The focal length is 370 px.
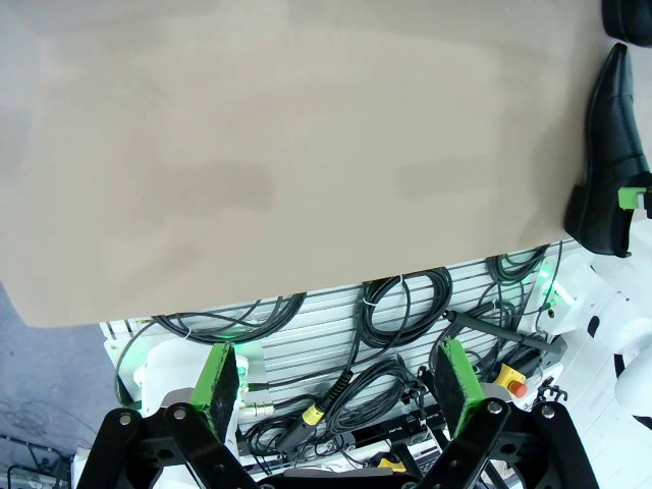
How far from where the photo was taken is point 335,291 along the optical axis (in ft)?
1.833

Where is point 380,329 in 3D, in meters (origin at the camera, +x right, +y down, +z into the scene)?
(0.097, 0.144, 0.630)

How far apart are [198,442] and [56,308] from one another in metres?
0.297

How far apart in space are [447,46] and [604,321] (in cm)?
65.4

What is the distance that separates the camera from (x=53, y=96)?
198 millimetres

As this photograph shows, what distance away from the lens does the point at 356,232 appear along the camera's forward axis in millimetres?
339

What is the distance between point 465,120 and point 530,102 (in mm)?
92

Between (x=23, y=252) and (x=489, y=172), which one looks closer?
(x=23, y=252)

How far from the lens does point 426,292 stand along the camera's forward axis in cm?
62.3

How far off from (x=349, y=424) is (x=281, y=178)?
2.028 feet

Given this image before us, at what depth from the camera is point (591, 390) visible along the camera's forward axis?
2.816ft

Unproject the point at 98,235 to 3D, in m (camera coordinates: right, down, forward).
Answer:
(-0.187, -0.010, 0.264)

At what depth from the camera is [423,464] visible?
2.637 ft

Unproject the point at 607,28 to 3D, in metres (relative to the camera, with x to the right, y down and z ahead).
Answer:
(0.354, -0.275, 0.297)

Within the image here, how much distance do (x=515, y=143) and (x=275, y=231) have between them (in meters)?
0.266

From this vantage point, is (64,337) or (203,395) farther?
(64,337)

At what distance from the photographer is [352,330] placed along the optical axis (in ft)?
1.996

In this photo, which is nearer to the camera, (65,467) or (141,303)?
(141,303)

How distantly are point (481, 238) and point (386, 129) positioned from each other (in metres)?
0.186

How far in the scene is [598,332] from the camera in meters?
0.603

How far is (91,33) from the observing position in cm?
18.7

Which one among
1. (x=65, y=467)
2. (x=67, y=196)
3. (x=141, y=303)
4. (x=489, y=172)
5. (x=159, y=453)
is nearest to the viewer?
(x=159, y=453)

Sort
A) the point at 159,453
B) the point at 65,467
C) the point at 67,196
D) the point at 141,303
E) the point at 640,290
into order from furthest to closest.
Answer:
1. the point at 65,467
2. the point at 640,290
3. the point at 141,303
4. the point at 67,196
5. the point at 159,453
